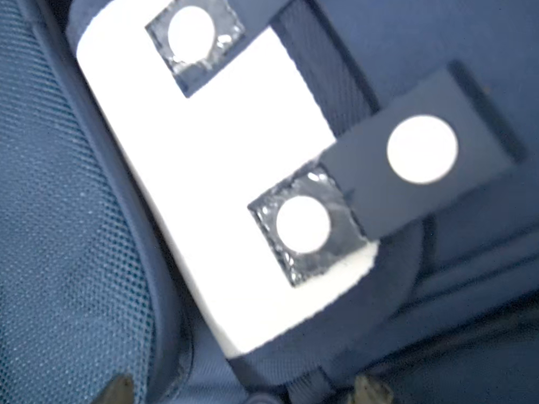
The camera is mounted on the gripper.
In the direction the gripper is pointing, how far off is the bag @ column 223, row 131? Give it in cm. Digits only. 4.2
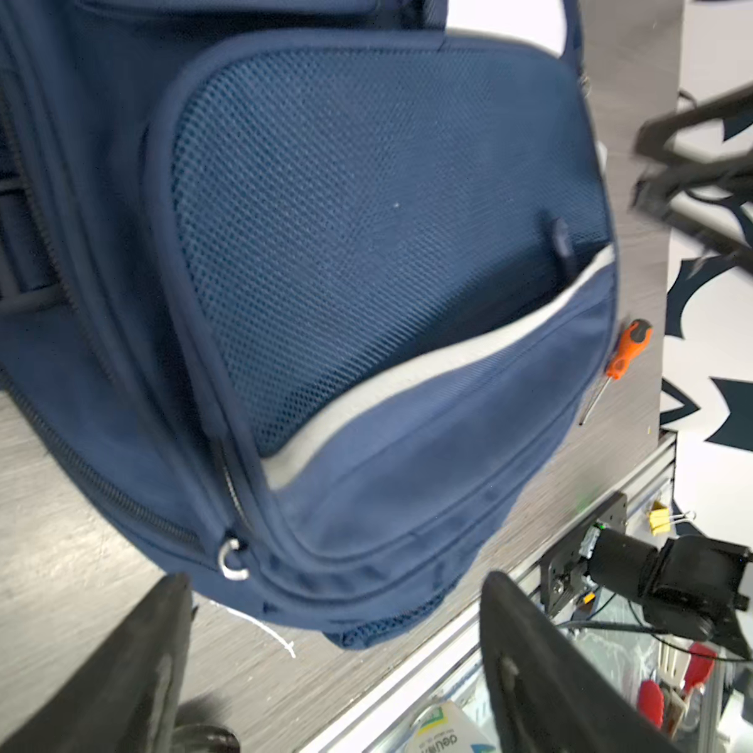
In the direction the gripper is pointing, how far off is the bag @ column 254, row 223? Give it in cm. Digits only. 5.7
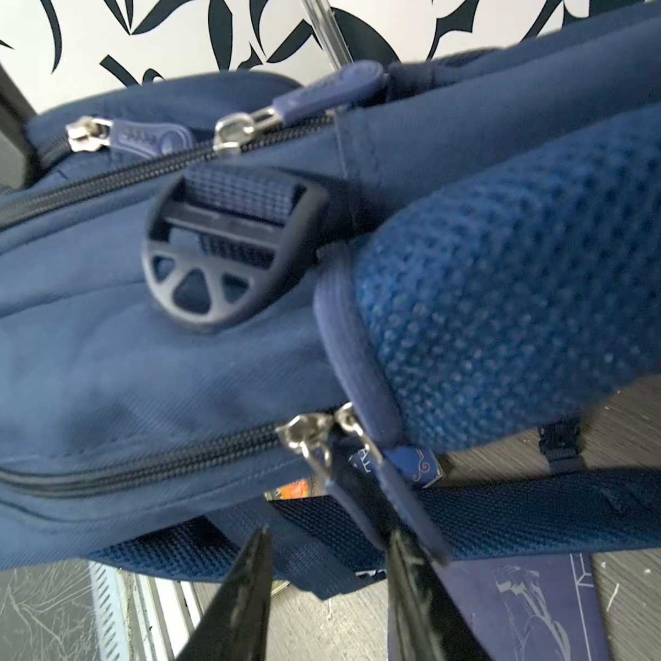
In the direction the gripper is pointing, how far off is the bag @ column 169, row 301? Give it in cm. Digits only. 1.6
